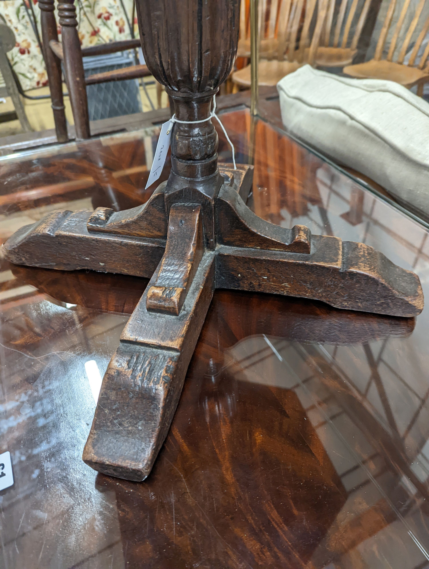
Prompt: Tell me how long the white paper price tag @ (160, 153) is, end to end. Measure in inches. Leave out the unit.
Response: 2.6

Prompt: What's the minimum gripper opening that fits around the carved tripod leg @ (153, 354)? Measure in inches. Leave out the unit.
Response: 2.1

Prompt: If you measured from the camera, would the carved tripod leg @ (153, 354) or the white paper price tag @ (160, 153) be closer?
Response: carved tripod leg

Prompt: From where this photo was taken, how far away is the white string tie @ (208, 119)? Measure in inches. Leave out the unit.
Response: 20.3

